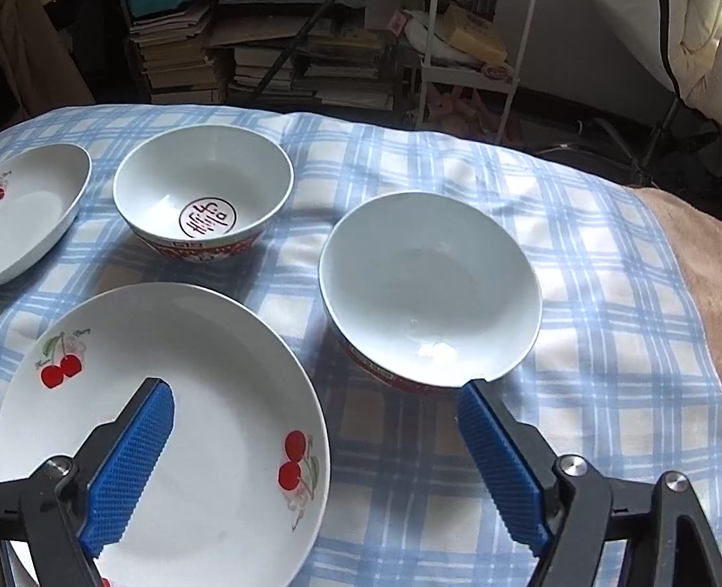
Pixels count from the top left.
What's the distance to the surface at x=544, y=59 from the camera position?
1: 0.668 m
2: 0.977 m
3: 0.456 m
2
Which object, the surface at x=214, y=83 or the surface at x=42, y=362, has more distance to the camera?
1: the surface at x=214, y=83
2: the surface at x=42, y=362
1
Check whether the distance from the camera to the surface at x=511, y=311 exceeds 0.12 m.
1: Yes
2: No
1
